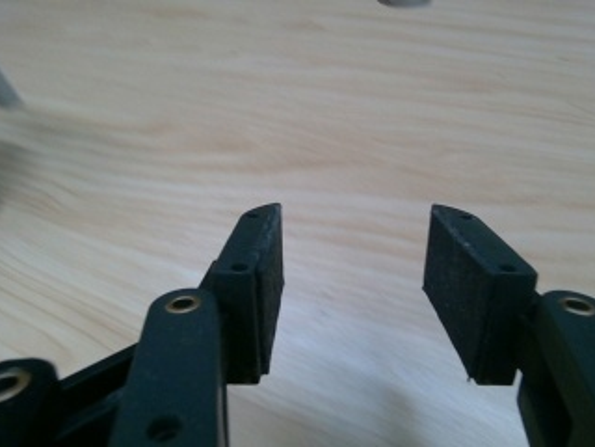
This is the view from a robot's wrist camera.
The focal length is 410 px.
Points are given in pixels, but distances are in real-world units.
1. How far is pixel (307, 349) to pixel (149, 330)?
9.0 centimeters.
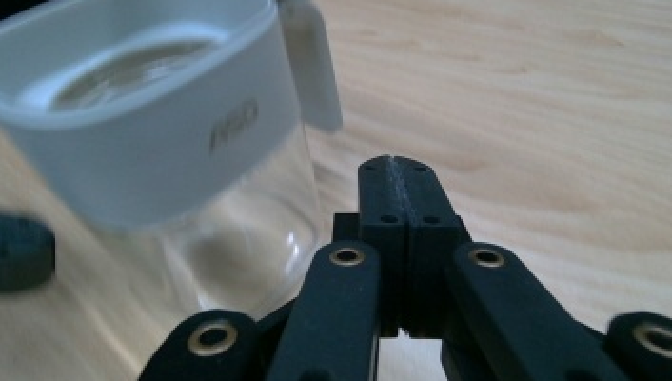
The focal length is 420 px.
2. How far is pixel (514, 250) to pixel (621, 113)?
12.6 centimeters.
